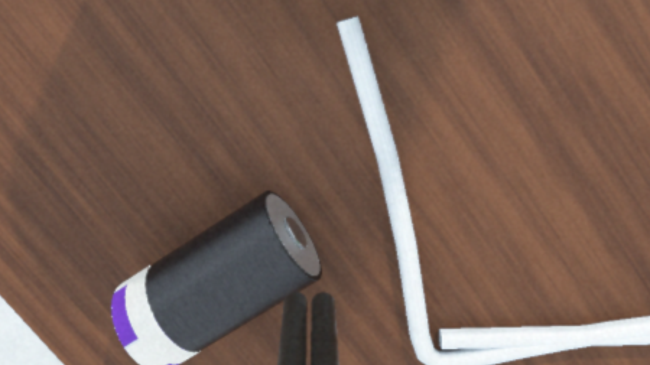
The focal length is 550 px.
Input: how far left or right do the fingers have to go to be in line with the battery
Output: left: 2.9 cm
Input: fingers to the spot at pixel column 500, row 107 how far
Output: 10.0 cm
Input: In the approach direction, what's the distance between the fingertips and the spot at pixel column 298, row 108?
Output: 7.0 cm
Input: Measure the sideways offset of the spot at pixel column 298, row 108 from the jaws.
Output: left: 0.4 cm
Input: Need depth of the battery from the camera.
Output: 16.3 cm
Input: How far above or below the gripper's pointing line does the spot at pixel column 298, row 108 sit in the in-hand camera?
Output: up: 3.9 cm
